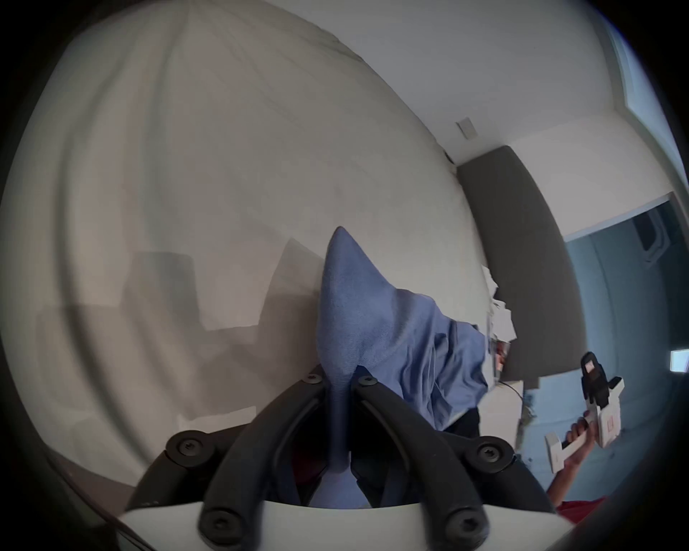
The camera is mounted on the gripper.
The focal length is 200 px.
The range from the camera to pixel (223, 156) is 13.7 cm.
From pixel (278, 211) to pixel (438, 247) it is 37.6 cm.
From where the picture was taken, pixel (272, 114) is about 18.6 cm away.
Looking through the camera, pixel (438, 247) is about 42.8 cm away.
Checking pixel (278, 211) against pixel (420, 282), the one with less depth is pixel (278, 211).
